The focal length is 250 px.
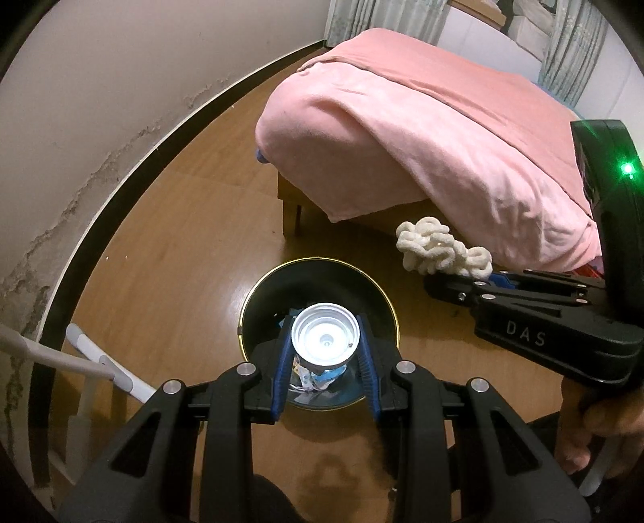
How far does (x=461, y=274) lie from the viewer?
5.25 inches

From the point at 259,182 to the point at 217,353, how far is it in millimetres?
546

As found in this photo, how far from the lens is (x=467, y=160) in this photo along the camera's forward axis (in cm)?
29.8

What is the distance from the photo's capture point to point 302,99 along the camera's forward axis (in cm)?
28.7

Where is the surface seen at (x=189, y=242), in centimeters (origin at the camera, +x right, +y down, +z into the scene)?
(-37.4, -5.2, 63.0)

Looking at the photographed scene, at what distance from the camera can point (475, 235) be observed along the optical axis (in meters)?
0.372

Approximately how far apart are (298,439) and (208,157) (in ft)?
3.100

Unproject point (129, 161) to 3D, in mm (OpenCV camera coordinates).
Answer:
(-627, -321, 573)

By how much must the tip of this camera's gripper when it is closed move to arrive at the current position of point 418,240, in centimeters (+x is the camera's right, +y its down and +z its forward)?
(5.9, -4.7, 1.2)

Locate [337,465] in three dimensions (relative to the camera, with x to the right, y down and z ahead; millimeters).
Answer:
(36, 471, 422)

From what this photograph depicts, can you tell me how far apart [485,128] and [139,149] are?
41.36 inches

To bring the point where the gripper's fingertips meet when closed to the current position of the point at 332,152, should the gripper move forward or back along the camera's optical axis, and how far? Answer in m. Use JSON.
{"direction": "forward", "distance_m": 0.183}

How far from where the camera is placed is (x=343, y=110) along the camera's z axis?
0.277 metres

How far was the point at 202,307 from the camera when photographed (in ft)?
1.808

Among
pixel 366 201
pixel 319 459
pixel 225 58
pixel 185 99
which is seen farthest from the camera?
pixel 225 58

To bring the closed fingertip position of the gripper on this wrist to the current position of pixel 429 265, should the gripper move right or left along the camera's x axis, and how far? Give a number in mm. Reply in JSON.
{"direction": "right", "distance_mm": 66}

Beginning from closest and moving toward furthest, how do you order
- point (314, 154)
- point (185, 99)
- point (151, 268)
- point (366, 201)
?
1. point (314, 154)
2. point (366, 201)
3. point (151, 268)
4. point (185, 99)

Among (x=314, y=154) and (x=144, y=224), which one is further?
(x=144, y=224)

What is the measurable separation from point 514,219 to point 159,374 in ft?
2.647

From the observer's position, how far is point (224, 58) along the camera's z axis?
77.7cm

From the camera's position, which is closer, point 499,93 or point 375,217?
point 375,217

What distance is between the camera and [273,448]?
0.424 metres

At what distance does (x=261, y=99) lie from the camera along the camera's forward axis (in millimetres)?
1096

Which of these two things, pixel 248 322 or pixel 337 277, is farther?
pixel 337 277

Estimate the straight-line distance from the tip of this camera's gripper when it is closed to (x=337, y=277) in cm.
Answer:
30.3

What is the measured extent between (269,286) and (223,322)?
9.40 inches

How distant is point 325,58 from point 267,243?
1.759 feet
